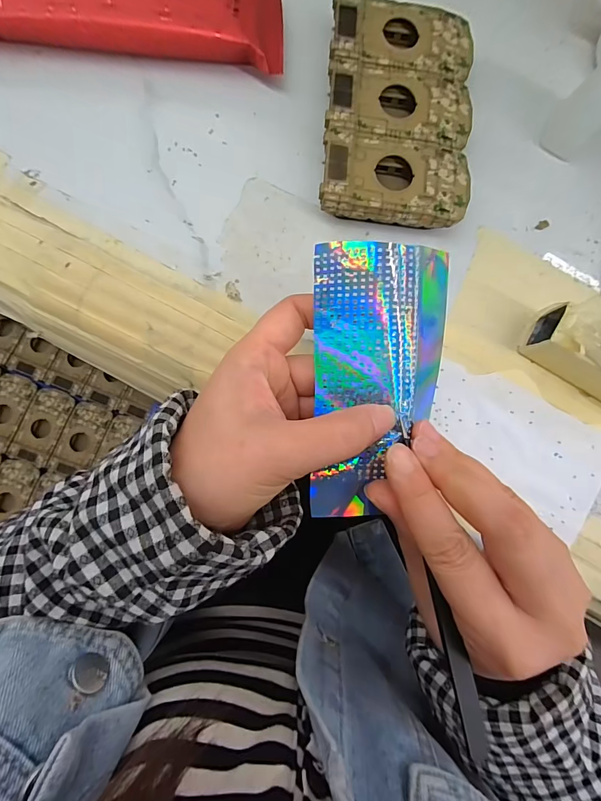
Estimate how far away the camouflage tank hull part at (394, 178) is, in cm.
25.2
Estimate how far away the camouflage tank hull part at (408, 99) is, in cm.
25.8
